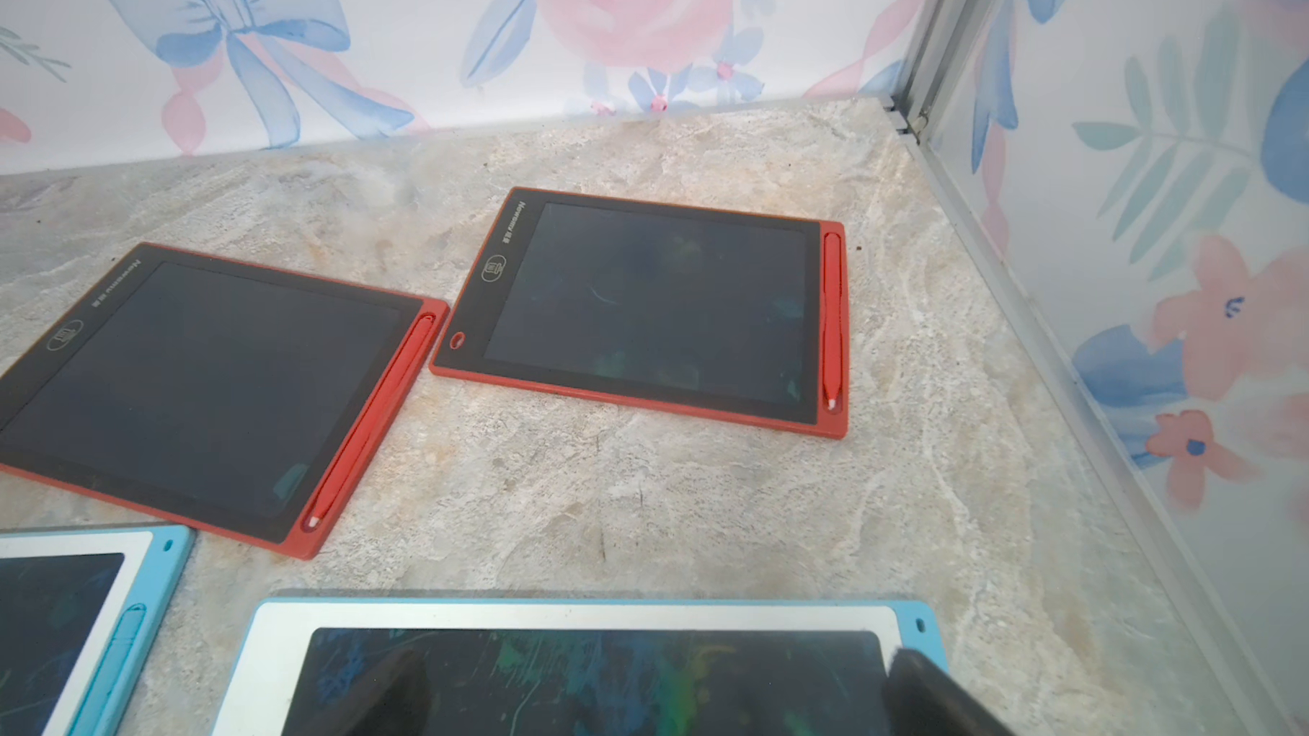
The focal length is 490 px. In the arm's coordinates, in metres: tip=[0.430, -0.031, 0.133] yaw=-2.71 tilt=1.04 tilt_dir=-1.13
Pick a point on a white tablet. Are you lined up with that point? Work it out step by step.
White tablet: at (617, 714)
Going straight down, the gripper lands at: (674, 704)
Gap right in the image: about -0.022 m
Gap up in the image: about -0.003 m
Image right, in the arm's axes = (cos(yaw), sin(yaw)) = (cos(-2.71), sin(-2.71)) = (-0.908, -0.418)
Image up, in the arm's axes = (-sin(yaw), cos(yaw)) = (0.418, -0.908)
Move = gap right * image right + gap up * image up = -0.022 * (-0.908, -0.418) + (-0.003) * (0.418, -0.908) = (0.019, 0.012) m
Goal = tip + move = (0.430, -0.031) + (0.019, 0.012) = (0.449, -0.019) m
Length of the move = sqrt(0.019^2 + 0.012^2) = 0.022 m
Lined up (within 0.02 m)? 0.022 >= 0.02, so no
